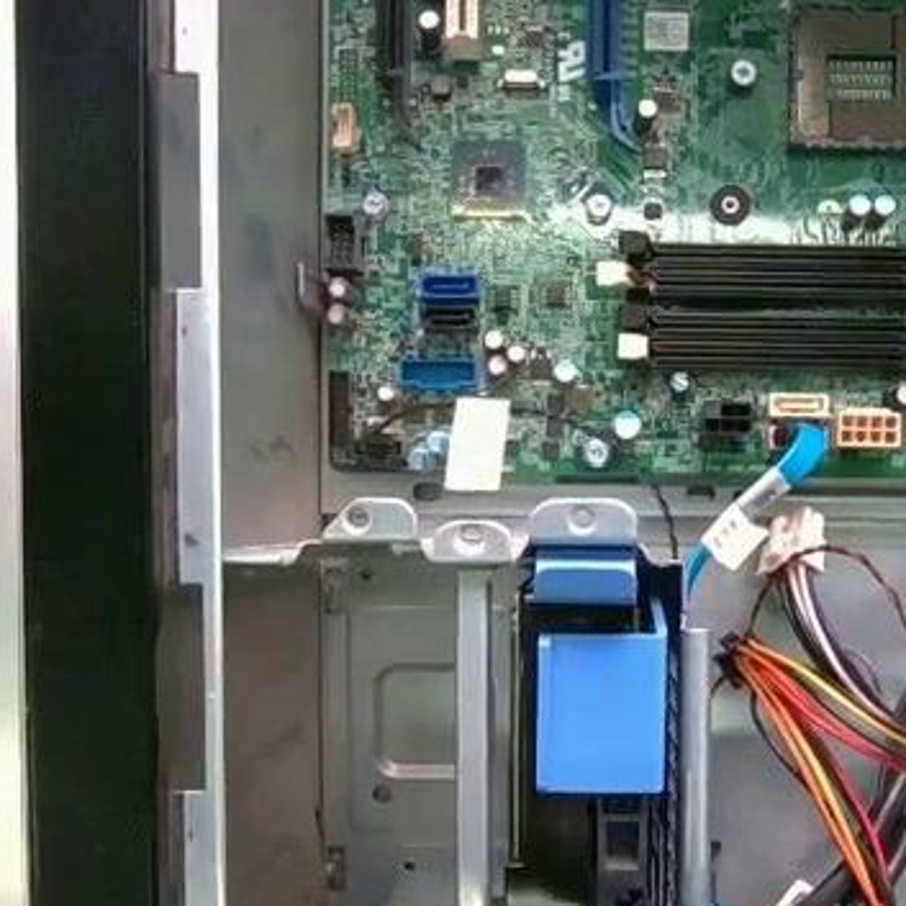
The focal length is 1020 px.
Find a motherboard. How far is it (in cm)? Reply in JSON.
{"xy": [653, 196], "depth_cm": 30.1}
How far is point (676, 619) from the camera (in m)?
0.177
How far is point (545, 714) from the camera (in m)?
0.164
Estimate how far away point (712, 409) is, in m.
0.292
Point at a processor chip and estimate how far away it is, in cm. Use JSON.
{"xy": [858, 60], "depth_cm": 29.9}
